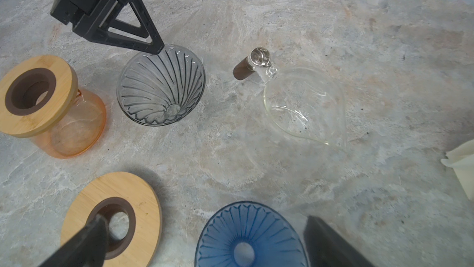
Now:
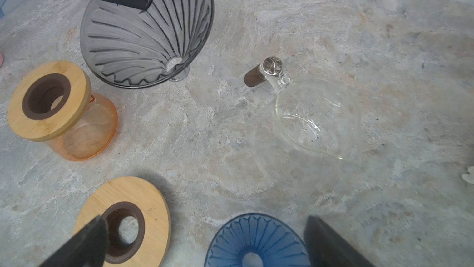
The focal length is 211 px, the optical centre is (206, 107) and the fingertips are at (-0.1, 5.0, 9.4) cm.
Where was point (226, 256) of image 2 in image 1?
[217, 245]
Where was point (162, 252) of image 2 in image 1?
[153, 246]
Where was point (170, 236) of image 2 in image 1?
[161, 230]
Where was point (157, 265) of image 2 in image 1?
[148, 259]
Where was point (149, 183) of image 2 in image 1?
[139, 177]
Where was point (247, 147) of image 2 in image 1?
[237, 139]
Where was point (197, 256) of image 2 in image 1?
[189, 248]
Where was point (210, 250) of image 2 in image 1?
[201, 240]
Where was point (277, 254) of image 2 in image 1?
[267, 241]
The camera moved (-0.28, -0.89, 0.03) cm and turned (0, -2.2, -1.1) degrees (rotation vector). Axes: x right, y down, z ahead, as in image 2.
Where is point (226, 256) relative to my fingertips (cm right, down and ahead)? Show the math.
Match in image 1: (217, 245)
Lens distortion: small, but non-square pixels can throw off triangulation
Estimated depth ≈ 21.0 cm
Right of the camera ≈ 2.0 cm
Down from the camera ≈ 13.9 cm
From the fingertips = (right, down, depth) - fingertips = (2.0, 13.9, 21.0) - (-0.1, 5.0, 9.4) = (2.1, 8.9, 11.6) cm
Would the fingertips close on that exact spot? no
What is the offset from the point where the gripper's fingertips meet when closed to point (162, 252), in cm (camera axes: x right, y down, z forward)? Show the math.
Match in image 1: (153, 246)
Lens distortion: small
Corrected for the turn = (153, 246) rotated by (0, 2.2, 1.1) degrees = (159, 244)
Shift in y = 244 - 252 = -8 px, too small to triangulate
Estimated depth ≈ 23.7 cm
Right of the camera ≈ -4.9 cm
Down from the camera ≈ 15.3 cm
From the fingertips = (right, down, depth) - fingertips = (-4.9, 15.3, 23.7) - (-0.1, 5.0, 9.4) = (-4.8, 10.3, 14.3) cm
Would the fingertips close on that exact spot? no
